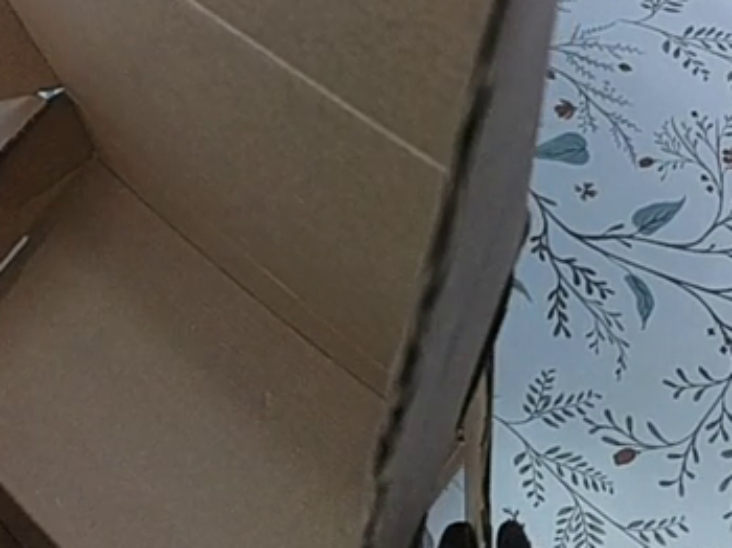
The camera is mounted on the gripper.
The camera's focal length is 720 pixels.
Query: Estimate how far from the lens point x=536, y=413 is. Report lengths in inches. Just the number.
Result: 12.4
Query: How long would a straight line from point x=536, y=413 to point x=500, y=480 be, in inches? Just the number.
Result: 1.4
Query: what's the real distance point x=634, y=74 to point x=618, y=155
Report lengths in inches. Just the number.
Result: 2.2
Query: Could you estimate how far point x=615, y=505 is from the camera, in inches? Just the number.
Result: 11.7
